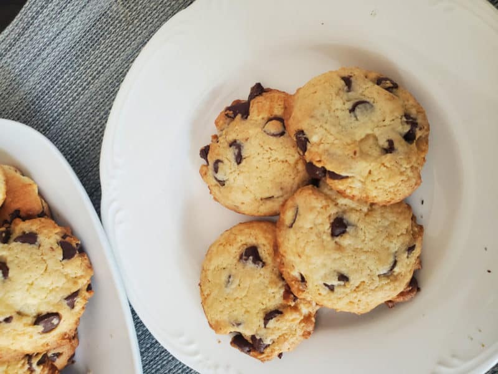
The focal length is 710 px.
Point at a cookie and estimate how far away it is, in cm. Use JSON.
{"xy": [346, 249], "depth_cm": 31.5}
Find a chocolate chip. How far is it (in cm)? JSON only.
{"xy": [412, 129], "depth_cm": 30.6}
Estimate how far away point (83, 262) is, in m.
0.35
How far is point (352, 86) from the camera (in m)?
0.31
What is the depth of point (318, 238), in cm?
31.6
